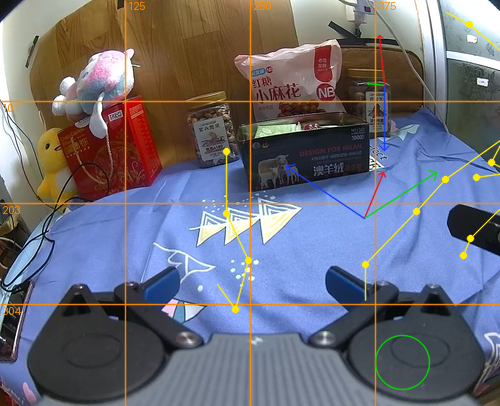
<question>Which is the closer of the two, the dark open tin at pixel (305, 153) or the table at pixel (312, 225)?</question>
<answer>table</answer>
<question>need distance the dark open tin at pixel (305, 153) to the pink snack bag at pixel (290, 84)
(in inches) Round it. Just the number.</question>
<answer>8</answer>
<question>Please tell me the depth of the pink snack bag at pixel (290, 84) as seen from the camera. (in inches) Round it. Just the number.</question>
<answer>17</answer>
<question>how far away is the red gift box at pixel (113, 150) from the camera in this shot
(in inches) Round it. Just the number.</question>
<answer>16</answer>
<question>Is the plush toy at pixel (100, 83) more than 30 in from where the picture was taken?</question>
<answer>no</answer>
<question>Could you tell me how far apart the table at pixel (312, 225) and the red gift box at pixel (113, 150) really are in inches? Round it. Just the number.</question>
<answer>16</answer>
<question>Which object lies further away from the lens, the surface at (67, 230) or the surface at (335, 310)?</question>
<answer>surface at (67, 230)</answer>
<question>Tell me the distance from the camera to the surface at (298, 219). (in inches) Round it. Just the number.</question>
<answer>11</answer>
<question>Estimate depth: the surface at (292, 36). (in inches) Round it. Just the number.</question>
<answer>17</answer>
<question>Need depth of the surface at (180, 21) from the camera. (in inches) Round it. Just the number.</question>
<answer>15</answer>
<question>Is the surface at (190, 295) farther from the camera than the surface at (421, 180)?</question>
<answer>no</answer>
